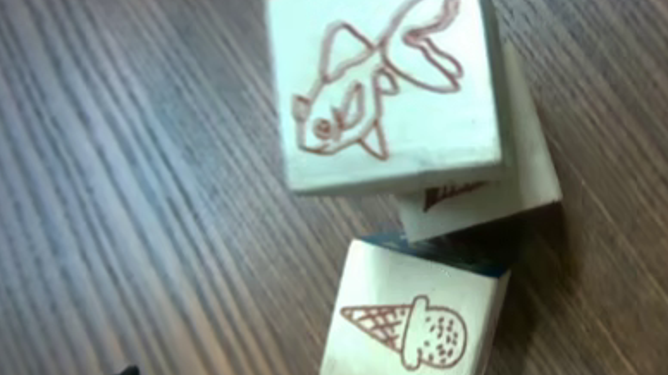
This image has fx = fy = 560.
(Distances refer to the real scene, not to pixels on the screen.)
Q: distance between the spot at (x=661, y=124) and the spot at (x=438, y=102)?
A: Estimated: 71 mm.
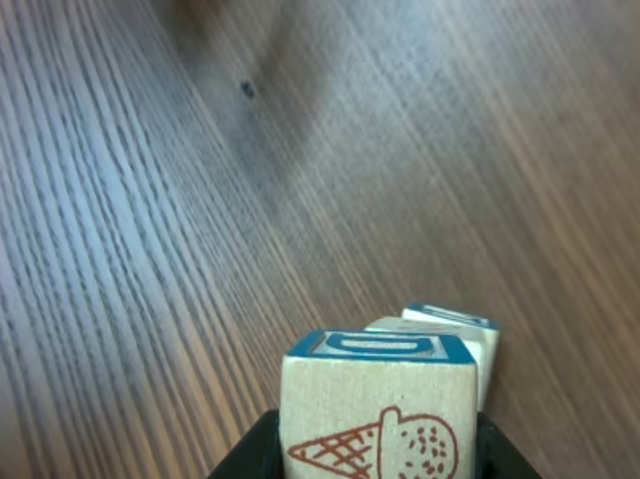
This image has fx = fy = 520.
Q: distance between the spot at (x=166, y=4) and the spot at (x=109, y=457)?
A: Estimated: 190 mm.
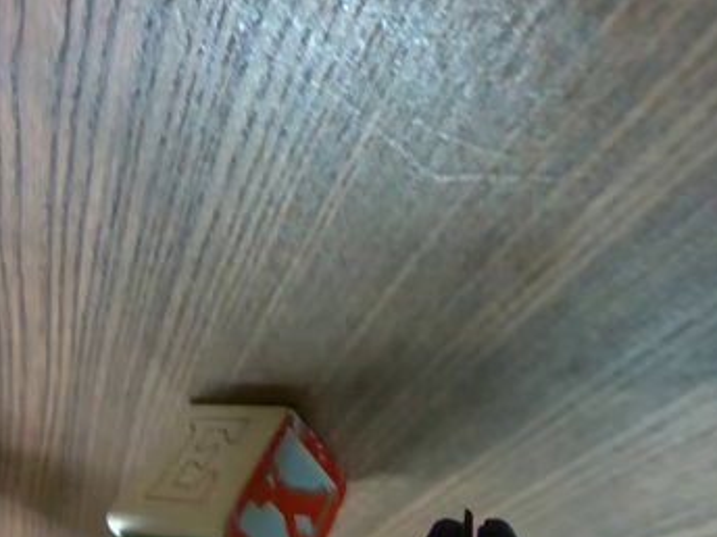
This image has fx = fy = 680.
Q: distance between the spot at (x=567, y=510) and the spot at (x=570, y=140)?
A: Estimated: 87 mm.
